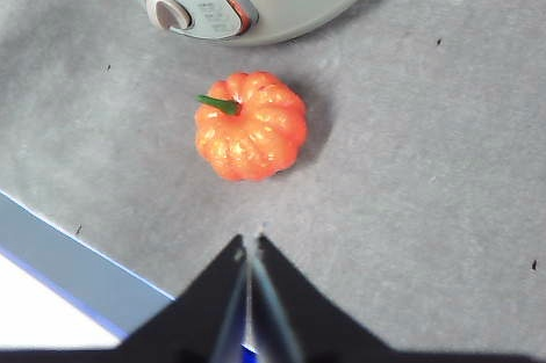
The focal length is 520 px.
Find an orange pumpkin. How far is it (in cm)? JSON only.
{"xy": [252, 128], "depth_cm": 36.3}
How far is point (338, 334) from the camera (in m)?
0.083
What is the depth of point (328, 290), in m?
0.356
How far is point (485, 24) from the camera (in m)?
0.375
